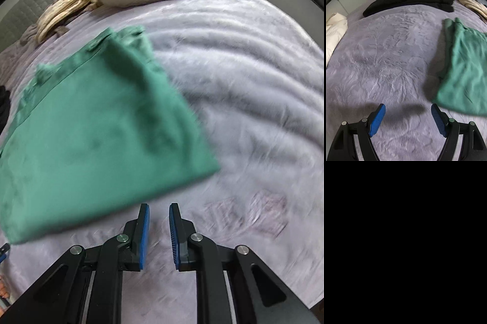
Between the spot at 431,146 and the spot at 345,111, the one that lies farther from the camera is the spot at 345,111.
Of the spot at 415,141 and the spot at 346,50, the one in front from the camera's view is the spot at 415,141.
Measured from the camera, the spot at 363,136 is 4.6 centimeters away.
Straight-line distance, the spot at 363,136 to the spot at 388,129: 9.5 centimeters.
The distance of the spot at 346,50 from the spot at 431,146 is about 36.0 centimeters.
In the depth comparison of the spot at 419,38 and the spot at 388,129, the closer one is the spot at 388,129.
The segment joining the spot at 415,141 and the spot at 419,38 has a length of 23.5 centimeters.
